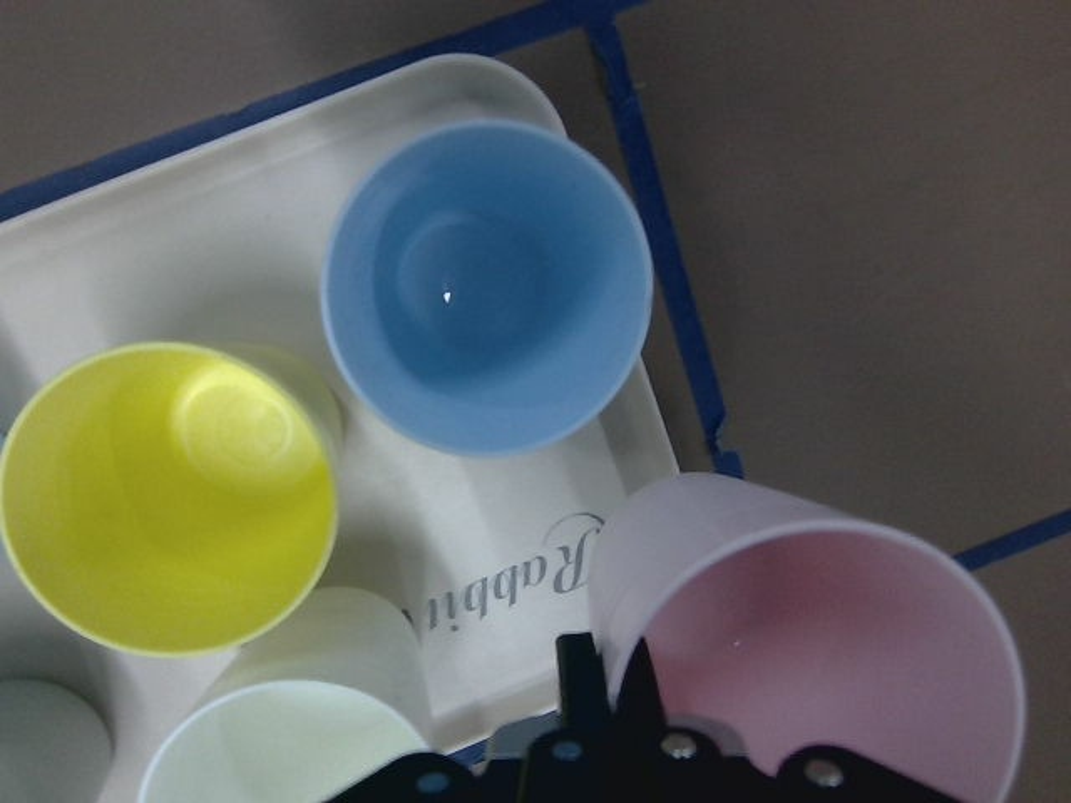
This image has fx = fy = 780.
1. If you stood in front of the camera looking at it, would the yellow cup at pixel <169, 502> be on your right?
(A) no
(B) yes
B
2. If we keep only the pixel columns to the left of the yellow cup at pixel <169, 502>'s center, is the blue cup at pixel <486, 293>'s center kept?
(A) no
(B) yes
A
